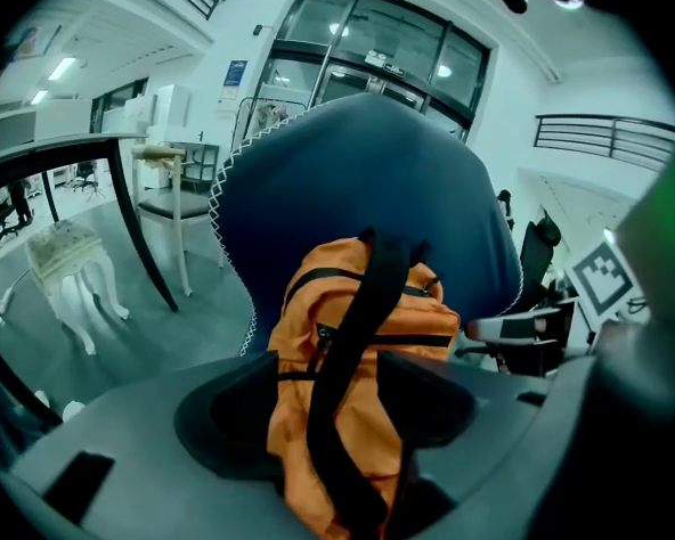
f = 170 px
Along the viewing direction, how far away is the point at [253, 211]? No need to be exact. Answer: Close to 14cm.
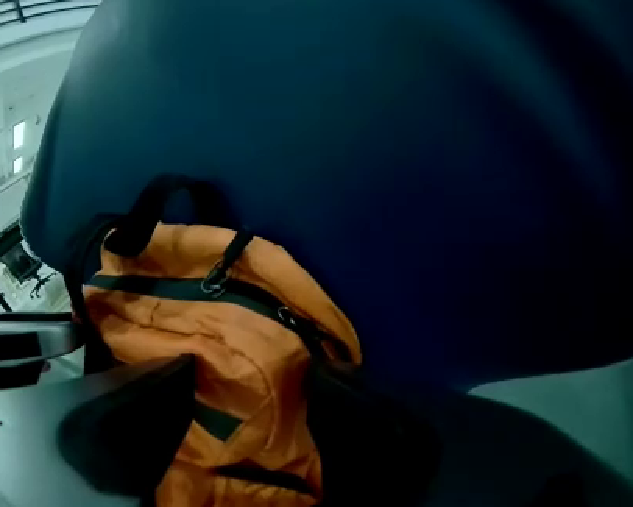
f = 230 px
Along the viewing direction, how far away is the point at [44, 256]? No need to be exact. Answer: Close to 15cm.
